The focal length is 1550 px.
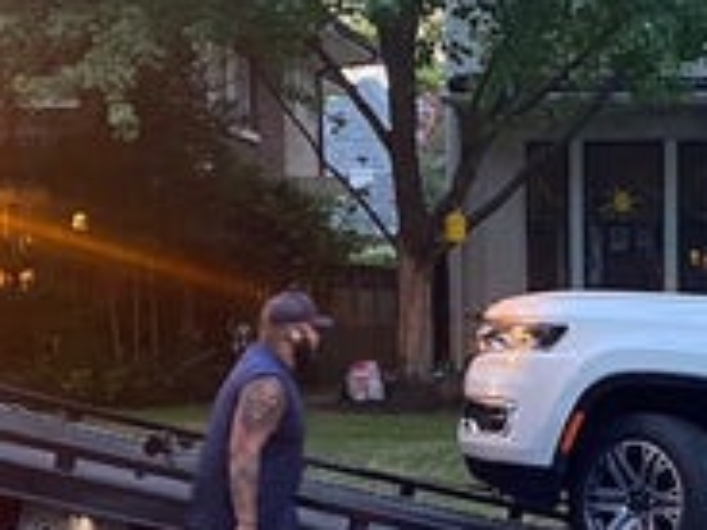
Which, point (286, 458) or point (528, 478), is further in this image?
point (528, 478)

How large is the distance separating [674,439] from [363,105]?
375 inches

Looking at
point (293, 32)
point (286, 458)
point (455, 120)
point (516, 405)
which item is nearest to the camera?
point (286, 458)

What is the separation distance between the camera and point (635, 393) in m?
7.11

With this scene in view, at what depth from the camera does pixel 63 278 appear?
1984 cm

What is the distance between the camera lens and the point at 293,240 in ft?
65.2

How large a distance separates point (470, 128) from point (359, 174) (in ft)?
69.8

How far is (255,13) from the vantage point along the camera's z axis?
44.6 feet

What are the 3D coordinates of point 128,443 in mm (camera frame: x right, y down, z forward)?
(-1054, 860, 7985)

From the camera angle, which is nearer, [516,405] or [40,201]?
[516,405]

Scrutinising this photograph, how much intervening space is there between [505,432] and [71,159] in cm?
1304

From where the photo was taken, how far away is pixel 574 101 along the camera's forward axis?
679 inches

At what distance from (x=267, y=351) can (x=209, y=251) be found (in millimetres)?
13539

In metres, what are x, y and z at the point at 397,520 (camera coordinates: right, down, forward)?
(0.20, 1.09, 6.79)

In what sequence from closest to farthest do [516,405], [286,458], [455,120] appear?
[286,458] → [516,405] → [455,120]

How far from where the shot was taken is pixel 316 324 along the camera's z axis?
6.34m

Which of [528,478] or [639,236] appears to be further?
[639,236]

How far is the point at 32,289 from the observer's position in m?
19.8

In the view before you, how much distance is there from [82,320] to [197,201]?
1.94 m

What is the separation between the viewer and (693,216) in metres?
19.5

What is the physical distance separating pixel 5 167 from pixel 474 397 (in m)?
13.2

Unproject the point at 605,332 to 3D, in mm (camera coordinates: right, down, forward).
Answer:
(1141, 313, 7046)

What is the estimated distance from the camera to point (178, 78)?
746 inches
